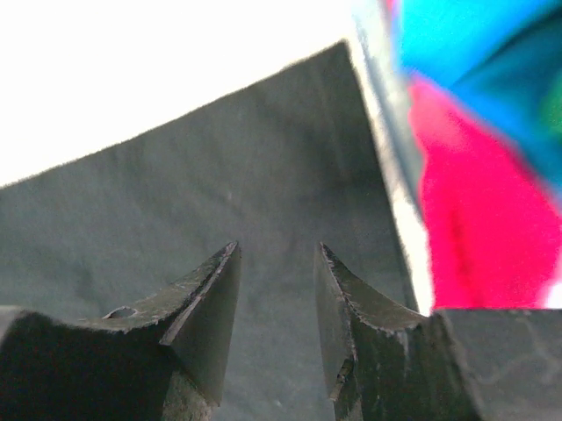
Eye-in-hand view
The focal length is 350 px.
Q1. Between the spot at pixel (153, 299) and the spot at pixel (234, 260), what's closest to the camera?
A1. the spot at pixel (153, 299)

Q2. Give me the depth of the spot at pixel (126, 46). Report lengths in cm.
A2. approximately 17.5cm

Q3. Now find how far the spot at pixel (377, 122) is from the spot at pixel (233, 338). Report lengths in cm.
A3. approximately 16.0cm

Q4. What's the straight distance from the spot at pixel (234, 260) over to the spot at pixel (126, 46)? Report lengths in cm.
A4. approximately 12.8cm

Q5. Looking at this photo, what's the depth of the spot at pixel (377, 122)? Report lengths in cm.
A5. approximately 17.6cm

